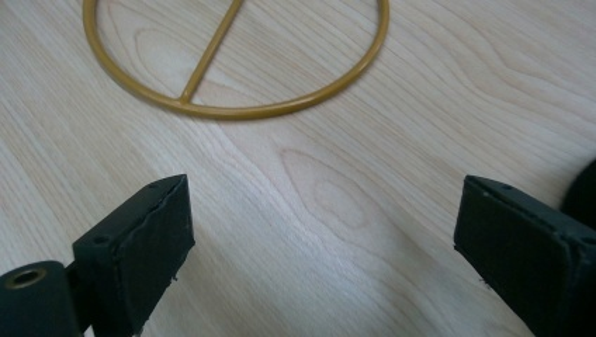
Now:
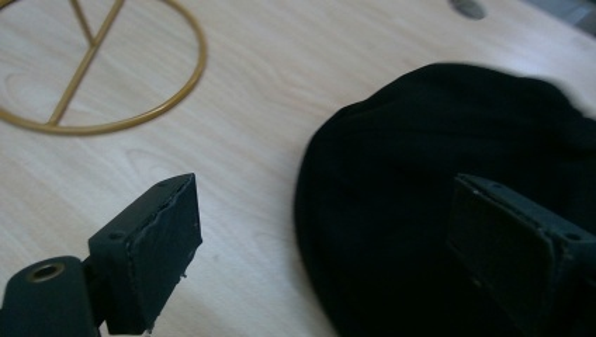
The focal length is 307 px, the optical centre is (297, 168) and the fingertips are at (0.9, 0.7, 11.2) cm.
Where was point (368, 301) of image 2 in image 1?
out of view
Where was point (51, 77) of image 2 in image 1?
[187, 36]
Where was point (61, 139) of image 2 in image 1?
[194, 123]
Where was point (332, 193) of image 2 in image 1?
out of view
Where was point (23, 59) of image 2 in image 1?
[156, 10]
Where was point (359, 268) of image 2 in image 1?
out of view
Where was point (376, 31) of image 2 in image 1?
out of view
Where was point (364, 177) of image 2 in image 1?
out of view
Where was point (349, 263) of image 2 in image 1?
out of view
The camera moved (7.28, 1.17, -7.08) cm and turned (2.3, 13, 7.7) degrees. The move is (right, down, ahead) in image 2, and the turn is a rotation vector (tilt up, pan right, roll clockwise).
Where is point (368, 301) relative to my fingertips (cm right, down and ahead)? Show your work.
In image 1: out of view, so can't triangulate
Depth by eye ≈ 15.4 cm
Right of the camera = (x - centre x) · depth / focal length = (368 - 297) · 15.4 / 307 = 3.6 cm
Down from the camera = (y - centre y) · depth / focal length = (301 - 168) · 15.4 / 307 = 6.7 cm
Offset = (right, down, depth) - fingertips = (3.6, 6.7, 15.4) - (0.9, 0.7, 11.2) = (2.7, 6.0, 4.2) cm
Would the fingertips close on that exact spot? no
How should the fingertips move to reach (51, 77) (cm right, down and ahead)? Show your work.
In image 1: (187, 36)
Lens distortion: small
Corrected for the turn = (187, 36) rotated by (-2.3, -13, -7.7) degrees = (84, 57)
Shift in x = 84 - 51 = 33 px
Pixels from centre = 84 - 297 = -213 px
Depth = (focal length · move right - pixels from centre · move ahead) / shift = (307 · 7.28 - (-213) · (-7.08)) / 33 = (2234.96 - 1508.04) / 33 = 726.92 / 33 = 22.0 cm
Right of the camera ≈ -17.9 cm
Down from the camera ≈ -6.6 cm
Offset = (right, down, depth) - fingertips = (-17.9, -6.6, 22.0) - (0.9, 0.7, 11.2) = (-18.8, -7.3, 10.8) cm
Would the fingertips close on that exact spot? no
